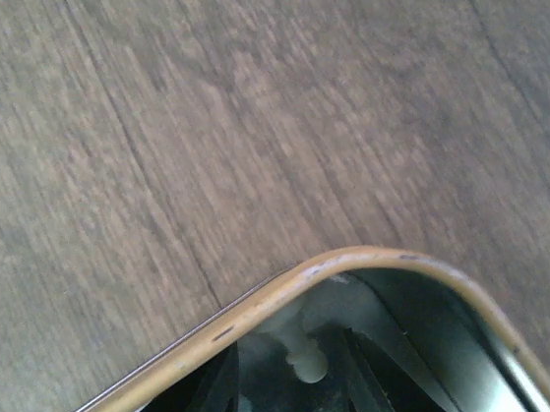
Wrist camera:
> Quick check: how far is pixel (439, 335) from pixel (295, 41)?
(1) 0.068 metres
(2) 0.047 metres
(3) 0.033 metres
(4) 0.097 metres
4
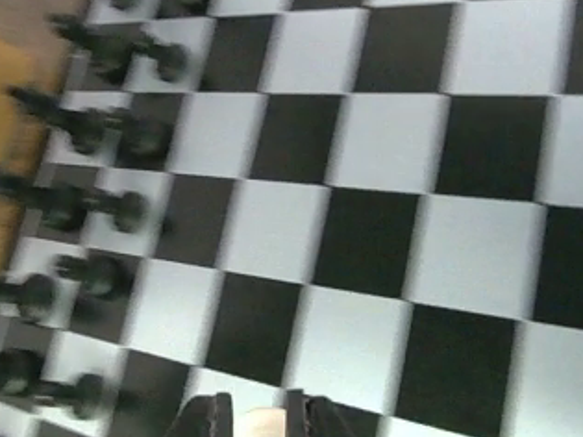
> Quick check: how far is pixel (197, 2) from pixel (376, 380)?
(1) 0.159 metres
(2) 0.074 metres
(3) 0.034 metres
1
